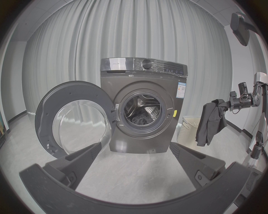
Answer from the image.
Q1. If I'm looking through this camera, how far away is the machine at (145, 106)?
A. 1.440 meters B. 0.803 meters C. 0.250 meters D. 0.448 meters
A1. B.

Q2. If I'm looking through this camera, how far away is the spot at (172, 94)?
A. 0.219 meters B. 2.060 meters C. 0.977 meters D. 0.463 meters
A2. D.

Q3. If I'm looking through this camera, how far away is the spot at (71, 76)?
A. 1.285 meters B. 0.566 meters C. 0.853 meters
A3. C.

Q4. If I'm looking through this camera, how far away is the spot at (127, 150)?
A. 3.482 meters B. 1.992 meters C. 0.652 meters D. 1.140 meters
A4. C.

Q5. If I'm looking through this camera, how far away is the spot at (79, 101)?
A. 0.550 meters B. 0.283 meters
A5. B.

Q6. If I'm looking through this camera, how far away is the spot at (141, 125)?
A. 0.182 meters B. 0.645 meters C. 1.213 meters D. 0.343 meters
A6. B.

